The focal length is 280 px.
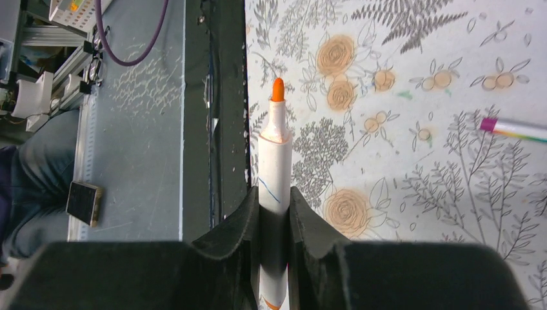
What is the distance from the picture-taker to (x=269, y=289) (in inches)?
4.85

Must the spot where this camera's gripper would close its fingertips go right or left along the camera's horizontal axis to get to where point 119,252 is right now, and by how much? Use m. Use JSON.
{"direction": "left", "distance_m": 0.018}

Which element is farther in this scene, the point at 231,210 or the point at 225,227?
the point at 231,210

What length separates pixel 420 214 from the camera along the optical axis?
0.672ft

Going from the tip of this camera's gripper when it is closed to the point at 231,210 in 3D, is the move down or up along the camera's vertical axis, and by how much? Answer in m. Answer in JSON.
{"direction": "down", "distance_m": 0.042}

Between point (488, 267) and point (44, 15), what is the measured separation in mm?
2563

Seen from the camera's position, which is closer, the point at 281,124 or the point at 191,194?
the point at 281,124

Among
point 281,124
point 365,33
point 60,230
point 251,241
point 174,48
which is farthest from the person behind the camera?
point 60,230

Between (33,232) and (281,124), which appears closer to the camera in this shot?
(281,124)

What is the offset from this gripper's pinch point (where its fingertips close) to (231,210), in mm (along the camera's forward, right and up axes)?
(176, -52, -42)

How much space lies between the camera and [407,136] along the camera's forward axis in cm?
21.7

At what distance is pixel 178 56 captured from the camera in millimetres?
436

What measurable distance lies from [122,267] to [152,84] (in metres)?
0.51

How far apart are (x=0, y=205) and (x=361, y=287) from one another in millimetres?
1120

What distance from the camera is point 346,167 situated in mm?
245

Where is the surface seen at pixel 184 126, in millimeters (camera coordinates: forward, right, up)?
(401, -131, 46)

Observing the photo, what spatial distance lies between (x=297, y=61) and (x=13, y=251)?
41.13 inches

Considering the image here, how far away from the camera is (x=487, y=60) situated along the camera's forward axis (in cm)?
19.1

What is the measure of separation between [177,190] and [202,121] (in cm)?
10.4

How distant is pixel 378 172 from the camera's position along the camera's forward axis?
228 millimetres

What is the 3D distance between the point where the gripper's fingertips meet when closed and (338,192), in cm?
11.3

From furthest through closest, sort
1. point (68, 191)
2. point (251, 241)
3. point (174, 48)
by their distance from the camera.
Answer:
point (68, 191) > point (174, 48) > point (251, 241)

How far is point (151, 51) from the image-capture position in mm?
500

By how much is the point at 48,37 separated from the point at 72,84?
75.01 inches

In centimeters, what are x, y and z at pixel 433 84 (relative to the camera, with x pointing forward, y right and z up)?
(21.0, 12.0, 5.6)

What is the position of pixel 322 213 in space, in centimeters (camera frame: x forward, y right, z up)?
(25.4, 4.2, -5.0)

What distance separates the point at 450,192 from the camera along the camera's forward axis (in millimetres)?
195
